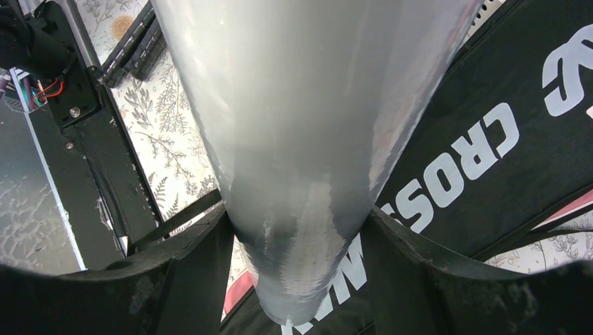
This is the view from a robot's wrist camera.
1. Measure how far the spot at pixel (204, 238) and the spot at pixel (298, 155) are from each other. Measure in cm. Roughly is fine.
Roughly 5 centimeters.
2. How far off is the spot at pixel (60, 130) from whoever took this picture? Measure in cm. Roughly is fine.
About 44 centimeters.
3. What depth does the camera see the spot at pixel (204, 238) at? Measure in cm. Roughly is fine.
The camera is 10 centimeters from the spot at pixel (204, 238).
4. From this vantage point, how far off is the spot at pixel (298, 155)? Measure in cm. Roughly is fine.
Looks like 7 centimeters.
5. The spot at pixel (411, 212) vs the spot at pixel (86, 43), which is nearer the lens?
Closer: the spot at pixel (411, 212)
